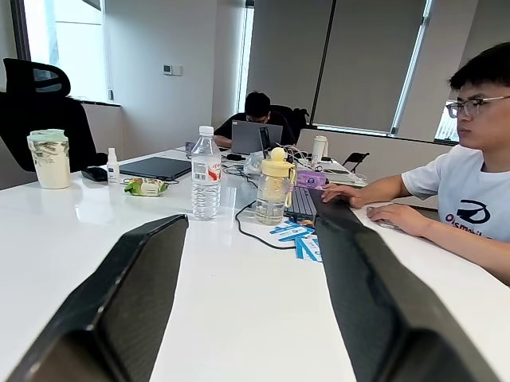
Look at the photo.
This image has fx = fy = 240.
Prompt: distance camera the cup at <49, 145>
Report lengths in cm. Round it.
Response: I'd say 63 cm.

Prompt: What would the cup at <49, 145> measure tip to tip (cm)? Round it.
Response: Best guess, 16 cm.

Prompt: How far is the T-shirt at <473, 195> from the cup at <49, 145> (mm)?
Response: It comes to 1154 mm.

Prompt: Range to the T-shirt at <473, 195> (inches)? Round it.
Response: Roughly 26 in.

